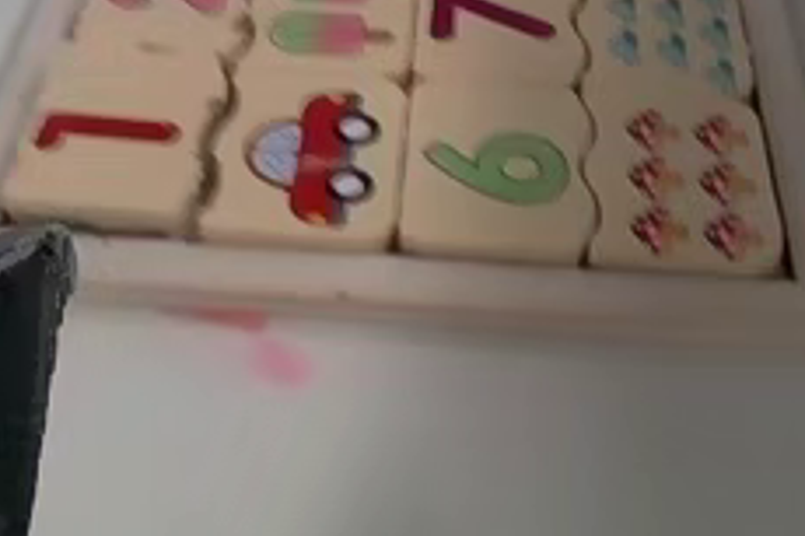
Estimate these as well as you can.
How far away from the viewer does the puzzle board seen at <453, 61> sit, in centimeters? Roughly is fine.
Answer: 23 cm.
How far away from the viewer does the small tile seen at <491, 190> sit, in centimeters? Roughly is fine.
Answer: 21 cm.
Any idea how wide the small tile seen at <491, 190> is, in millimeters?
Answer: Something like 26 mm.
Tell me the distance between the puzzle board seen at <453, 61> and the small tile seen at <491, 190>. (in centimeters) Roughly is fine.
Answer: Somewhere around 3 cm.
